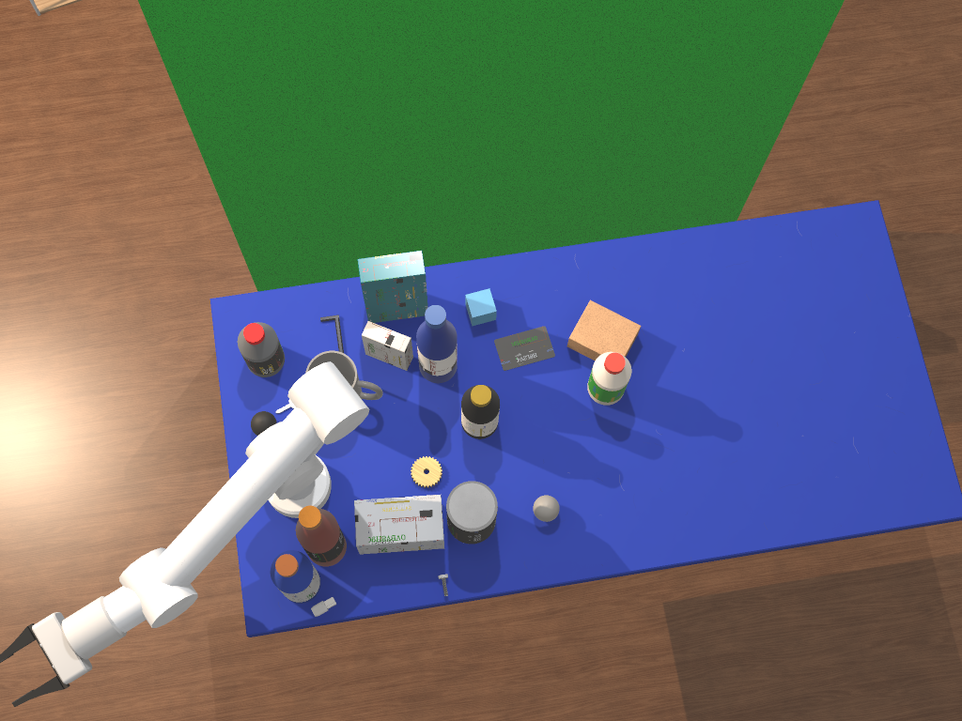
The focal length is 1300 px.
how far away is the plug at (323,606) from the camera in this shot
Estimated at 1.92 meters.

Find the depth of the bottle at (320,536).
Its depth is about 1.79 meters.

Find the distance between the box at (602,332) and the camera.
Maybe 2.03 meters.

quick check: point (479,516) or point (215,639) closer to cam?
That would be point (479,516).

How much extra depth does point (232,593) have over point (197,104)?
My estimate is 0.66 meters.

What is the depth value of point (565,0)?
It's roughly 2.06 meters from the lens.

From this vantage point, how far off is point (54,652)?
Looks like 1.79 meters.

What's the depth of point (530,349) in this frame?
Maybe 2.06 meters.

